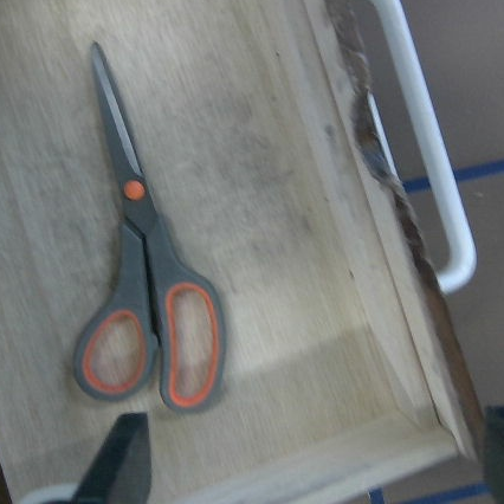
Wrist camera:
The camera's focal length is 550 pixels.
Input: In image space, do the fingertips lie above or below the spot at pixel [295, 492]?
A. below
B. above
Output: B
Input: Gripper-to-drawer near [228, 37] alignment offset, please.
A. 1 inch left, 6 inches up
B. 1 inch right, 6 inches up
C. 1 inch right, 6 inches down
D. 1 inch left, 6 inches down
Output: A
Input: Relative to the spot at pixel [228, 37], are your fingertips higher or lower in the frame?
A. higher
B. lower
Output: B
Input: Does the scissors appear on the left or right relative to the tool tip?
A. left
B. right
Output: A
